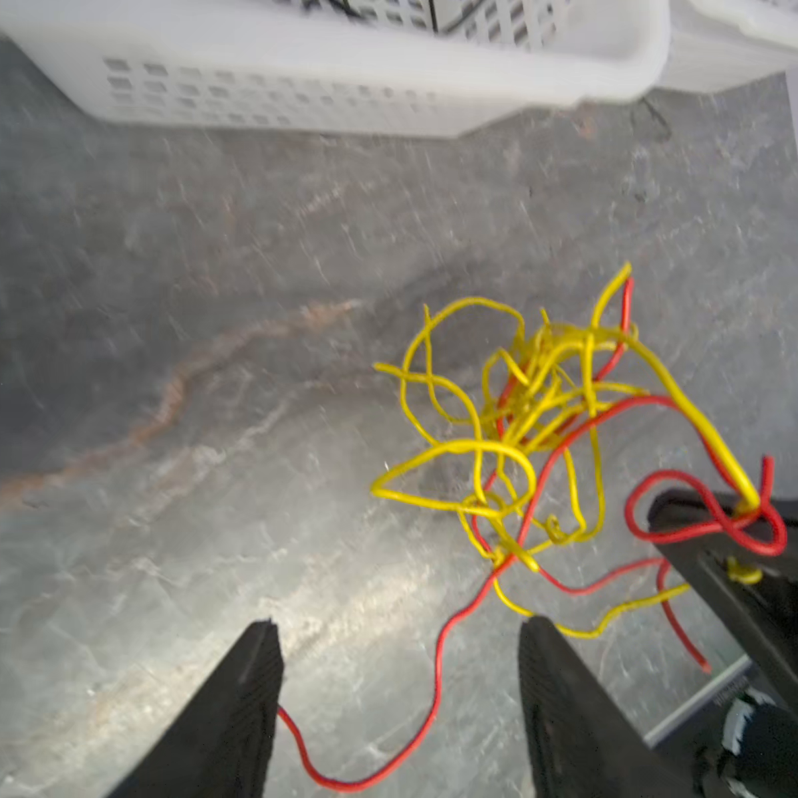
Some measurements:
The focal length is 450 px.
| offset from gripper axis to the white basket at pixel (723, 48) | right 8.1 inches, then up 5.6 inches |
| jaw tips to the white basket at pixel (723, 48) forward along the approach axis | 10.6 inches |
